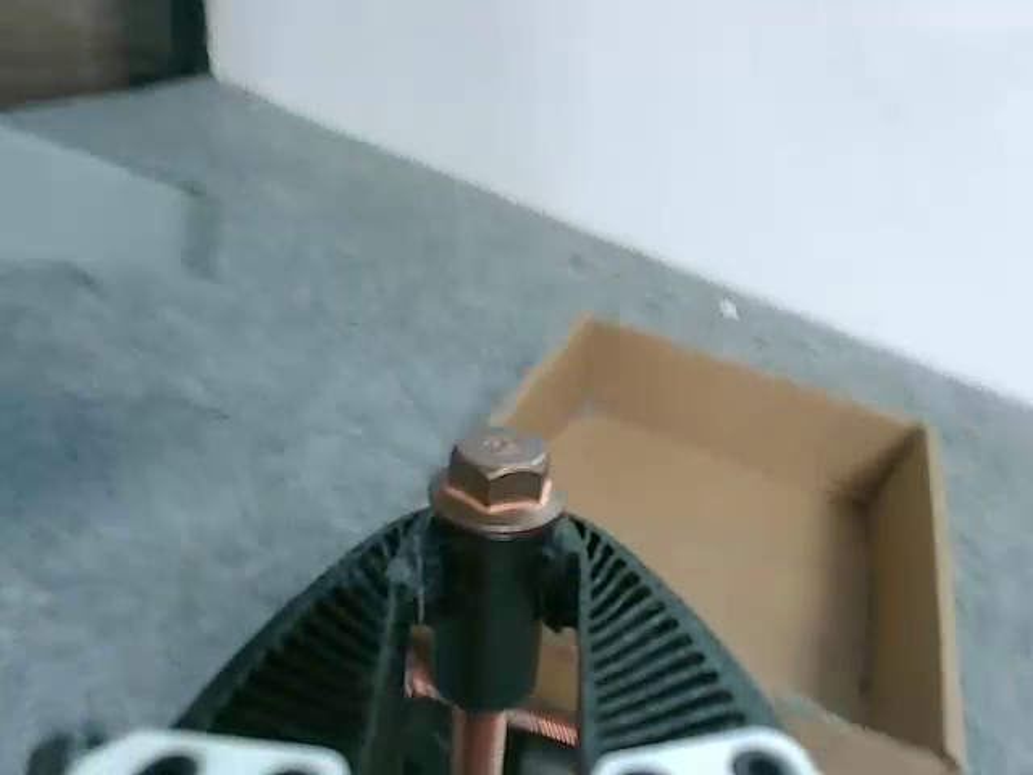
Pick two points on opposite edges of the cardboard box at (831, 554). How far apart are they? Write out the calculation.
Actual span ≈ 18.4 cm
Endpoints: (610, 325), (957, 686)
Apparent span = √((957 − 610)² + (686 − 325)²) = 501 px
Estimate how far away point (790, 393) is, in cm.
30.5
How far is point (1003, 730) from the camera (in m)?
0.240
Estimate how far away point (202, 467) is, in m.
0.287
